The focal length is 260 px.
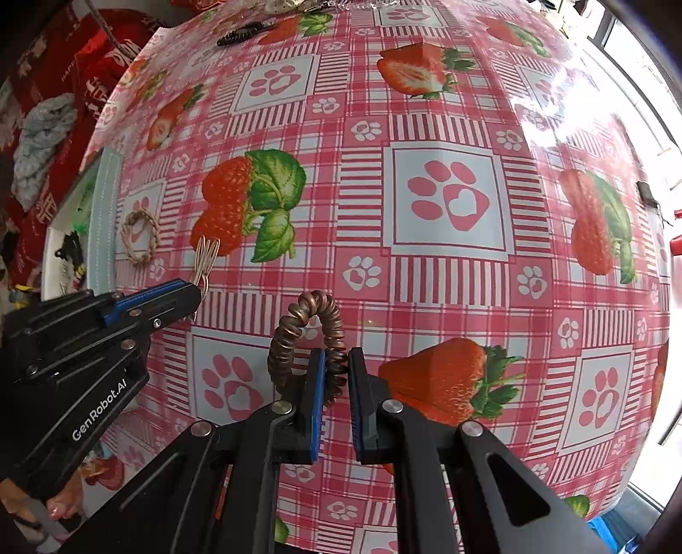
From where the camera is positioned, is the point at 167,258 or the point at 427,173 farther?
the point at 167,258

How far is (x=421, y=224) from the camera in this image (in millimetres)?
132

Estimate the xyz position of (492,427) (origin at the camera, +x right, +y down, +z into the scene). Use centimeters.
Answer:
(8.8, 7.6, 11.2)

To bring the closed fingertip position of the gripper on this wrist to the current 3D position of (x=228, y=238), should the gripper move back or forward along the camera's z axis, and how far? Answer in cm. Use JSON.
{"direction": "forward", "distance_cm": 2.8}

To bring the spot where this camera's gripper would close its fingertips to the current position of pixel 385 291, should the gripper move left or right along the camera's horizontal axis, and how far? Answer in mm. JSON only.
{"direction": "right", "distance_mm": 25}

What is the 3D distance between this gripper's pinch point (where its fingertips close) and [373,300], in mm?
37

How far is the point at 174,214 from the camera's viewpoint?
0.17 metres

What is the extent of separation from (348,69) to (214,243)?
171mm

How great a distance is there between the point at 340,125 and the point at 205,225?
11.4cm

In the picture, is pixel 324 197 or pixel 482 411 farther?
pixel 324 197

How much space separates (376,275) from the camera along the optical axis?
135mm

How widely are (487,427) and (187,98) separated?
0.38 metres

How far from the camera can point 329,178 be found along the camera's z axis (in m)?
0.15

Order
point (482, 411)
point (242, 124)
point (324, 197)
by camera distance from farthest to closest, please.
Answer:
1. point (242, 124)
2. point (324, 197)
3. point (482, 411)

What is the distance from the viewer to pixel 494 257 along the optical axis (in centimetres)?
12.1

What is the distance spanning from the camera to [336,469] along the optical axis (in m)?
0.13

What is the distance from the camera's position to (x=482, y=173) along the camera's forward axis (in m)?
0.13

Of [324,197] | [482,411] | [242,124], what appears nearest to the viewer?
[482,411]

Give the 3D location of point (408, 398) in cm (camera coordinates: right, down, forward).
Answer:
(3.8, 5.5, 12.4)

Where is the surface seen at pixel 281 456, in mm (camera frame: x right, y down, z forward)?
(-15, 47, 63)

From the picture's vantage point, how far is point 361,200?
0.14 metres

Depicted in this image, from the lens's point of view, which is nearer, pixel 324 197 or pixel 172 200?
pixel 324 197

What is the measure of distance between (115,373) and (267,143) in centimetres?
16.6

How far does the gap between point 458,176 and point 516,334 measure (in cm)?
9.4

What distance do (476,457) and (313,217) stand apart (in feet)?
0.45

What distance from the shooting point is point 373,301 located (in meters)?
0.13

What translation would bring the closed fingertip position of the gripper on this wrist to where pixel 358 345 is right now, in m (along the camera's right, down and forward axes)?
(0.011, -0.008, 0.004)
